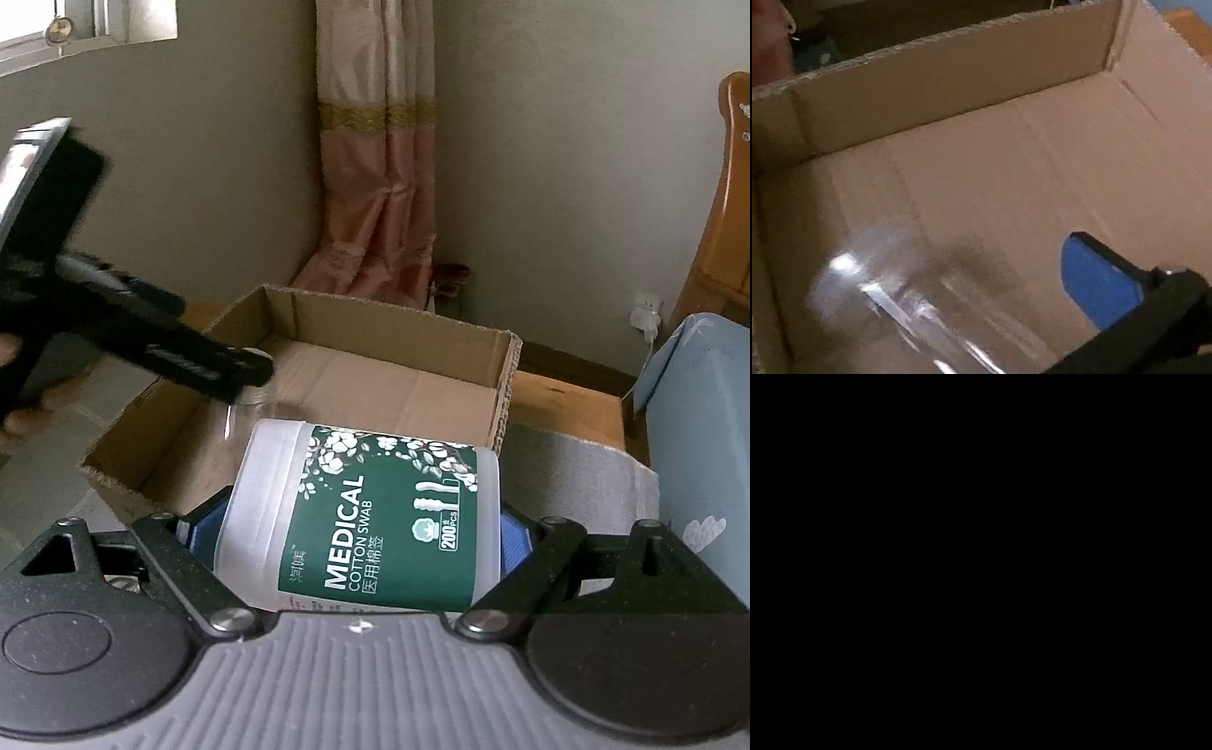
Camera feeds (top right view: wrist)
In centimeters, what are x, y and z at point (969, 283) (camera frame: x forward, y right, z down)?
(25.5, -0.6, 4.7)

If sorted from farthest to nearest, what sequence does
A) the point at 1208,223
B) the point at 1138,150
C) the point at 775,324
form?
the point at 1138,150, the point at 1208,223, the point at 775,324

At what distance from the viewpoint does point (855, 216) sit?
26.9 cm

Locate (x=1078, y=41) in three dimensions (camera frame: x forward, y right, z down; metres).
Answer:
(0.314, 0.061, -0.087)

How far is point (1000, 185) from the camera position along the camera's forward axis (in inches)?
11.43

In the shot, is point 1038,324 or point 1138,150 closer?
point 1038,324

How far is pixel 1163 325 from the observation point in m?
0.080

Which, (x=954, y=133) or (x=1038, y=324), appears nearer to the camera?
(x=1038, y=324)

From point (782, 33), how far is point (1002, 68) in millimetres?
618

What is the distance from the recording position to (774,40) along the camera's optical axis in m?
0.773

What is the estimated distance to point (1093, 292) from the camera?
0.427ft

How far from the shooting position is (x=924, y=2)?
1201mm

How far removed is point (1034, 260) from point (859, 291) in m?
0.087

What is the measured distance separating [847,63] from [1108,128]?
16.1 cm

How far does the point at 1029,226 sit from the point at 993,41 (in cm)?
10.2

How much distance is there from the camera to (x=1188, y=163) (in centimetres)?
29.7

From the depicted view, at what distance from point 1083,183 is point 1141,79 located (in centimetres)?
8.1

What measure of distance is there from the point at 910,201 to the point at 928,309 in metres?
0.062

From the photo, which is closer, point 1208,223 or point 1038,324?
point 1038,324

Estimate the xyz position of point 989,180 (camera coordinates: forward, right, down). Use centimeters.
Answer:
(29.2, 0.5, -0.4)

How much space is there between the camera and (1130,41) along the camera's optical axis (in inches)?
12.42

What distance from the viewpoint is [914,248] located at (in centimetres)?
26.3

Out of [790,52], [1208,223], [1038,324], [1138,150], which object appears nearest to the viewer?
[1038,324]
